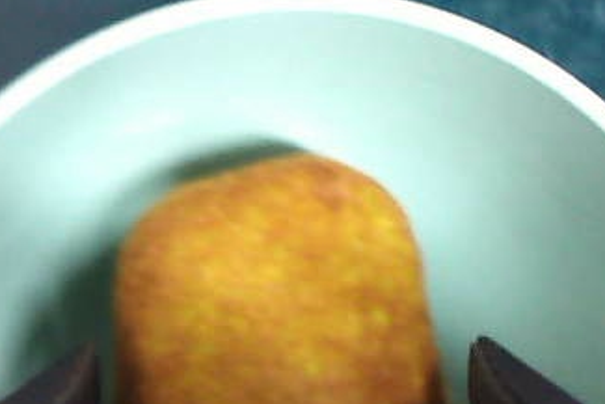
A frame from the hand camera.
hand-cam up/down offset from the gripper's centerline to the mint-green bowl at (570, 198): 0.020 m up.
side offset from the fingertips to the yellowish fruit at (278, 375): 0.002 m to the left.
the mint-green bowl at (570, 198) left/right from fingers: 0.043 m to the right.
